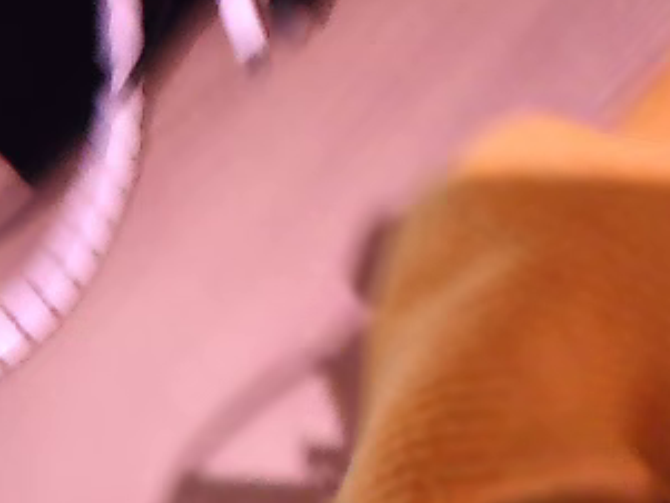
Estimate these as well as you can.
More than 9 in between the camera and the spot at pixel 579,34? yes
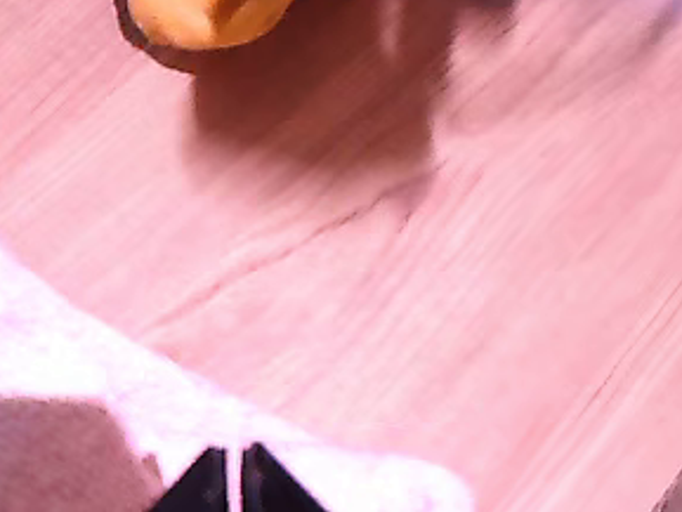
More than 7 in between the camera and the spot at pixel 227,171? yes
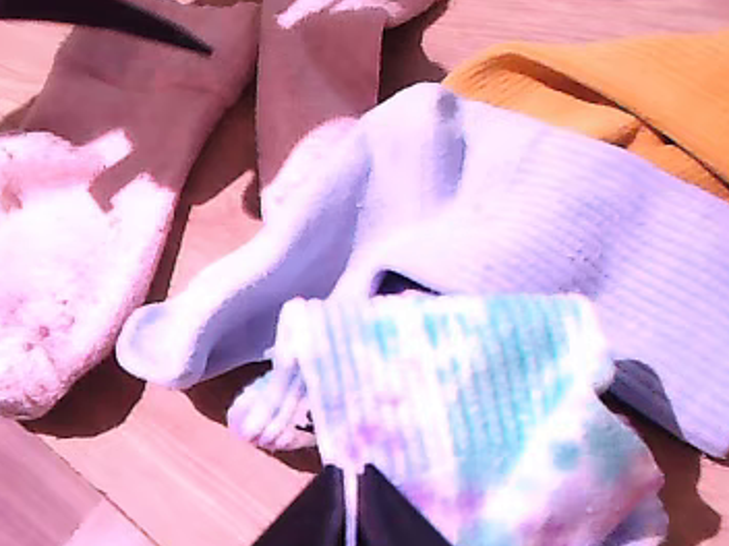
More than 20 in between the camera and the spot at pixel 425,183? no
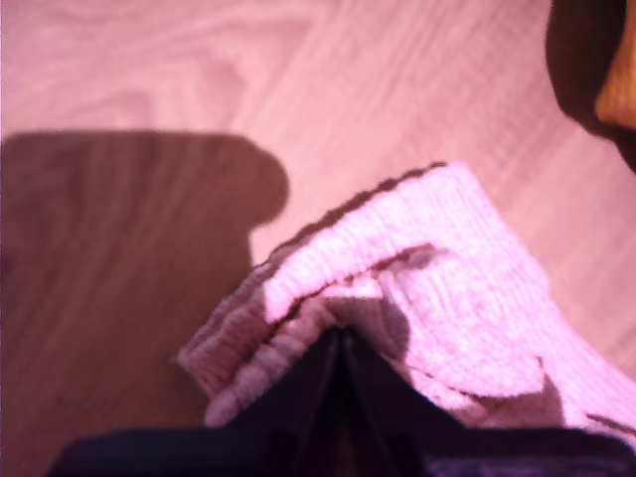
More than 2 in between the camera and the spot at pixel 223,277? yes
